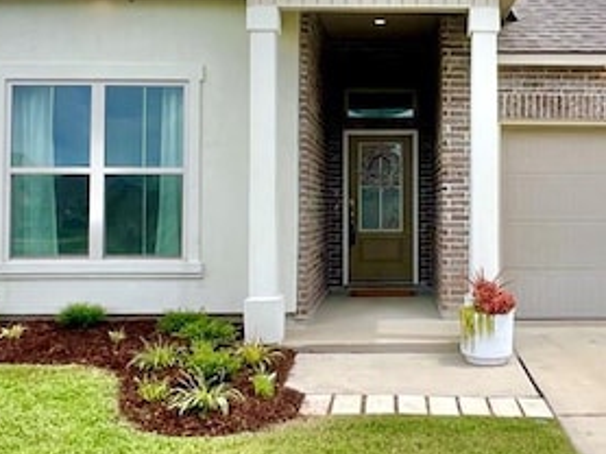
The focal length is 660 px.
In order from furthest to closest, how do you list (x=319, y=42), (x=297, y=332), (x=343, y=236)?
(x=343, y=236)
(x=319, y=42)
(x=297, y=332)

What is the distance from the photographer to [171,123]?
25.2ft

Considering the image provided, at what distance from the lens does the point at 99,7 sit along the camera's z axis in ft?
25.1

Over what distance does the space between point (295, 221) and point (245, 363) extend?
2.12 metres

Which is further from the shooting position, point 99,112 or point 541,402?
point 99,112

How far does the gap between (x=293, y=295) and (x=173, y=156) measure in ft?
6.71

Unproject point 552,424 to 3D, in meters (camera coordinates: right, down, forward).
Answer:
(1.71, 1.34, 4.34)

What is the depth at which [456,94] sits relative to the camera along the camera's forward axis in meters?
7.37

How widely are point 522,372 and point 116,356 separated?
144 inches

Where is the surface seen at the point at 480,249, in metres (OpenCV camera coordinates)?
(1.69, 0.21, 6.07)

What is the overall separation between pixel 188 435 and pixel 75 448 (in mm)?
647

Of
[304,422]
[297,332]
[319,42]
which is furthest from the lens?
[319,42]

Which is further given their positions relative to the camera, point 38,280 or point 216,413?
point 38,280

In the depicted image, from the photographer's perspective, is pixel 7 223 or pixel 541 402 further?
pixel 7 223

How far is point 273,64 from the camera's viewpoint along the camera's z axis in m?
6.48

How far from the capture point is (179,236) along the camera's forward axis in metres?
7.72

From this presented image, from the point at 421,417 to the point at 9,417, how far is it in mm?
2793

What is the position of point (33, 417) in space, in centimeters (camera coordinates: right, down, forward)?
(-176, 127, 494)

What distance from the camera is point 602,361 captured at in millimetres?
5774

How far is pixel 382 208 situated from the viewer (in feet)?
33.2

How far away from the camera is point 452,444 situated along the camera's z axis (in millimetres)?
4063

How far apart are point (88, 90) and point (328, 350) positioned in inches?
155

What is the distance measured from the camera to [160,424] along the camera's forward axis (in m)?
4.71
